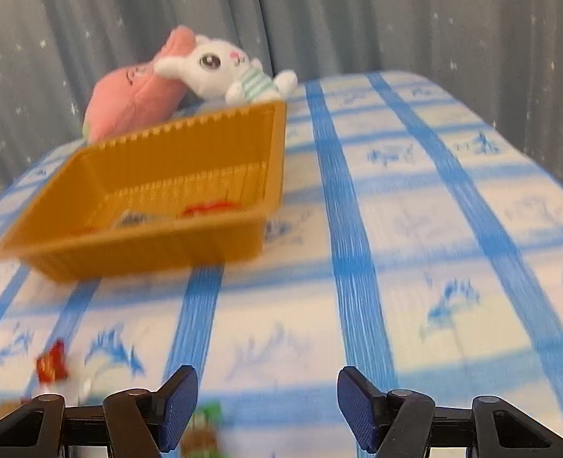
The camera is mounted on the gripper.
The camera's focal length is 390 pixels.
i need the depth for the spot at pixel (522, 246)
26.8 cm

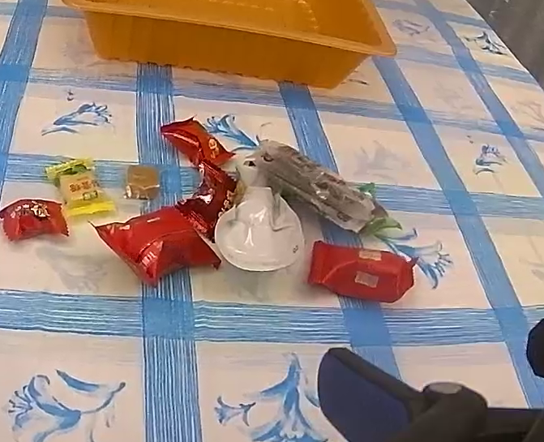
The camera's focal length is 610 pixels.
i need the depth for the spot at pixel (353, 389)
12.4 cm

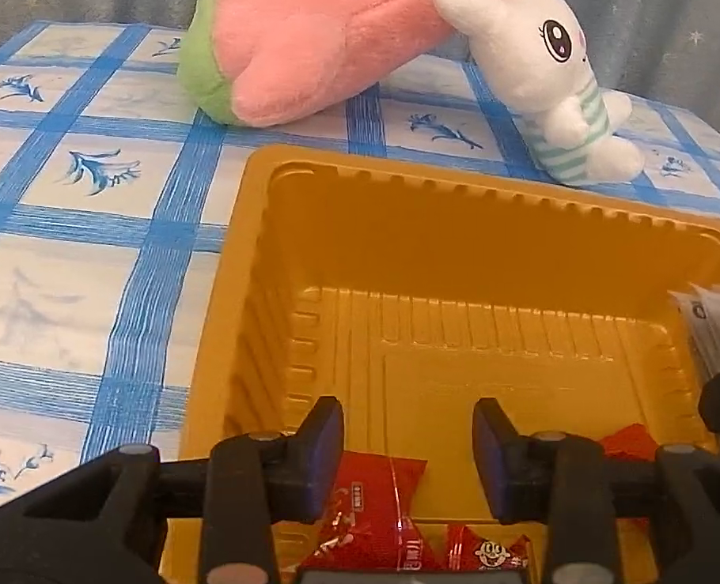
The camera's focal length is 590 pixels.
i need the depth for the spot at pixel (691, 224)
28.4 cm

